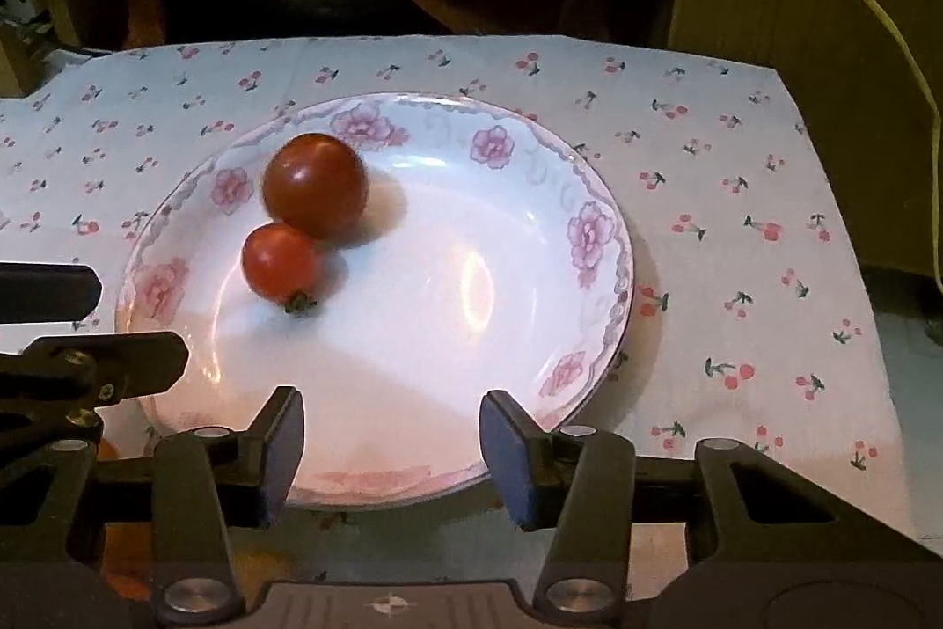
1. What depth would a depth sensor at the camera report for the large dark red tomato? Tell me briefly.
Somewhere near 23.6 cm.
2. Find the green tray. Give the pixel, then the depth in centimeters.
I can't find the green tray in this picture.
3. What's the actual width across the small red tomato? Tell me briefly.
Best guess: 3.1 cm.
